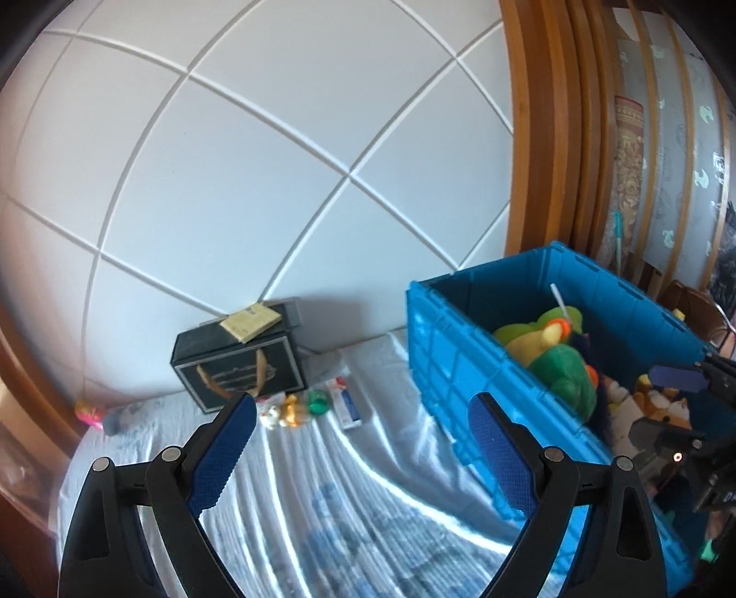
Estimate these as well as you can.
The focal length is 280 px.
Operator: Which of these two is further from the camera: the spot at (x=311, y=554), the spot at (x=233, y=247)?
A) the spot at (x=311, y=554) B) the spot at (x=233, y=247)
Robot: B)
Operator: what is distance of the spot at (x=347, y=324) to the camera
A) 130.9cm B) 75.8cm
Robot: B)
Operator: does the spot at (x=137, y=446) exceed 30cm in distance from the camera
A) No B) Yes
Robot: B)
